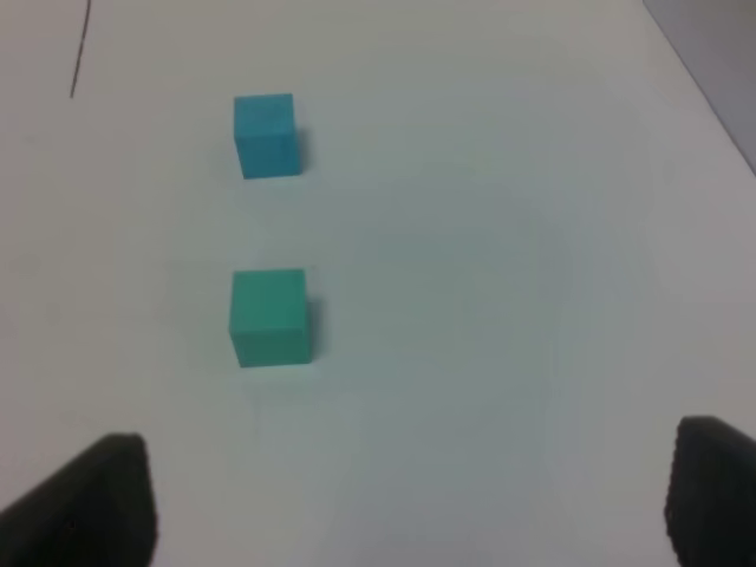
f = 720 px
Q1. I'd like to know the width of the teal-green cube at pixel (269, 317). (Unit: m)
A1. Around 0.04 m, I'd say.

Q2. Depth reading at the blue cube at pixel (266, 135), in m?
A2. 0.47 m or so.

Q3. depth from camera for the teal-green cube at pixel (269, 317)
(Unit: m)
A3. 0.38 m or so.

